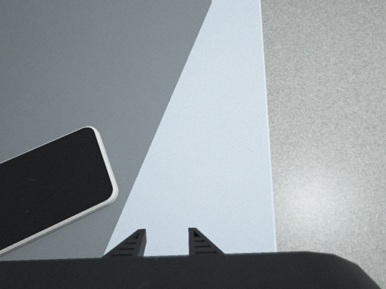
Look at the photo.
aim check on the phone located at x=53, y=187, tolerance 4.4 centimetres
no
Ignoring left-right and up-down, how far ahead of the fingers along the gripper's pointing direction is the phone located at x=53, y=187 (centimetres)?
8 centimetres
